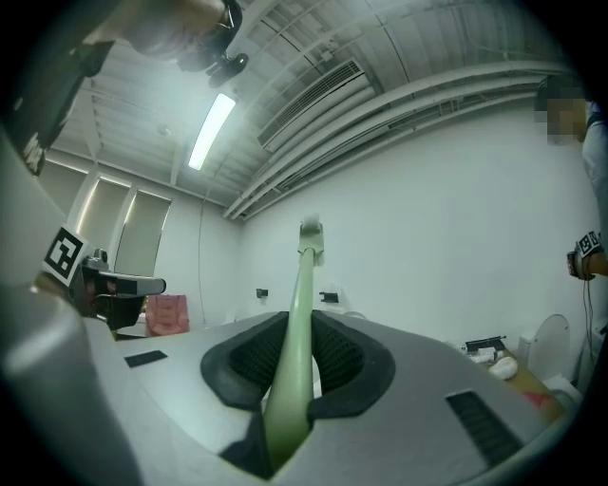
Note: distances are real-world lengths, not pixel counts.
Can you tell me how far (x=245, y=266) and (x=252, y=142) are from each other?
2.079 meters

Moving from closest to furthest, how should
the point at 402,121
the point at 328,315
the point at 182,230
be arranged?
the point at 328,315 → the point at 402,121 → the point at 182,230

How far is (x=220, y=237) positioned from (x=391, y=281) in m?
2.964

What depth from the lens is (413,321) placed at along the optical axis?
820 mm

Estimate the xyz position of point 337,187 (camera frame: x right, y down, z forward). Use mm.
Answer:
(397, -612, 1587)

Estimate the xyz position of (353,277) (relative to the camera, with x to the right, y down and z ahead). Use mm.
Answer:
(454, 339, 1232)

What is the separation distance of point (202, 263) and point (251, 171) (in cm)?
187.7

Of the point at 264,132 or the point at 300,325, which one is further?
the point at 264,132

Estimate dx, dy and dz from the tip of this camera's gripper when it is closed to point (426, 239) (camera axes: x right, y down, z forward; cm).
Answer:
(94.2, -5.6, 79.5)

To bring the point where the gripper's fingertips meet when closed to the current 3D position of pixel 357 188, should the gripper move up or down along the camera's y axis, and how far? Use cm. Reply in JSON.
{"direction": "up", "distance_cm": 59.7}

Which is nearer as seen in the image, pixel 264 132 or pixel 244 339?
pixel 244 339

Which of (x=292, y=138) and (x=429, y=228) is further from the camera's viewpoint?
(x=292, y=138)

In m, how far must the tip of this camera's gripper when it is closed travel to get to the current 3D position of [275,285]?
1.951

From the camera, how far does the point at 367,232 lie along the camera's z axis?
49.06 inches

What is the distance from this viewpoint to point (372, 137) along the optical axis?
1.250 metres

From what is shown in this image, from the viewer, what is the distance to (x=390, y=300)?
977 millimetres

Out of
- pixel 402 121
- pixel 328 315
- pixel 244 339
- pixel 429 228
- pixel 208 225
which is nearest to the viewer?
pixel 244 339

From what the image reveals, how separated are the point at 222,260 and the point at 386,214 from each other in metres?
2.834

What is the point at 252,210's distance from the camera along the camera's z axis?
286.0 centimetres

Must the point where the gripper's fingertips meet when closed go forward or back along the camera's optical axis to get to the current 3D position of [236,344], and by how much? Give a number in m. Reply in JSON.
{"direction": "back", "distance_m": 0.050}

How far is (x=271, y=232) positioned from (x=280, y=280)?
2.659ft

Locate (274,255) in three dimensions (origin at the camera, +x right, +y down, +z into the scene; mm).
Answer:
(-432, 232, 2079)

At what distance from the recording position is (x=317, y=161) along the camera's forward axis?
165.3 cm

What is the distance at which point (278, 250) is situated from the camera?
2.036 meters

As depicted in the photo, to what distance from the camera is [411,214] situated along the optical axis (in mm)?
1008

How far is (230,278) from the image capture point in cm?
264.4

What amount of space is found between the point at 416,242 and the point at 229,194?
3.076 metres
